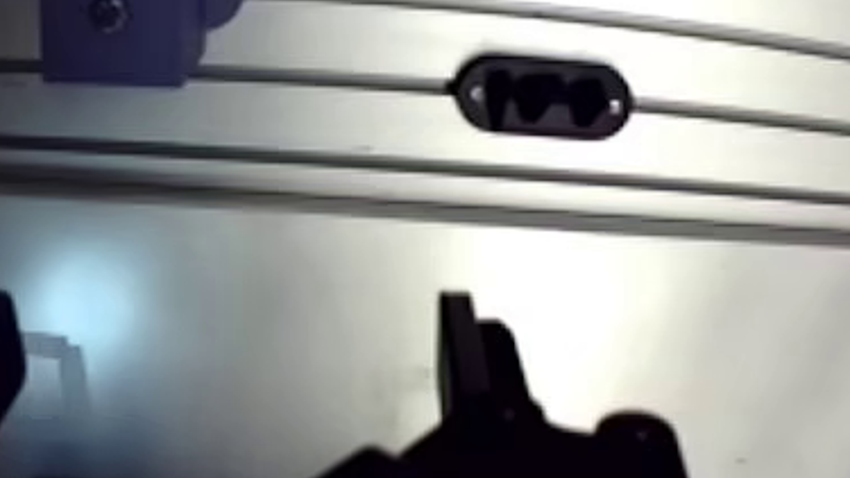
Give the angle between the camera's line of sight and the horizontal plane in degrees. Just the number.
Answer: 65
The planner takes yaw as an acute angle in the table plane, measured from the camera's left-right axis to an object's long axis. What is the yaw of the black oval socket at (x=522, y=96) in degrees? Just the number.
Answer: 5
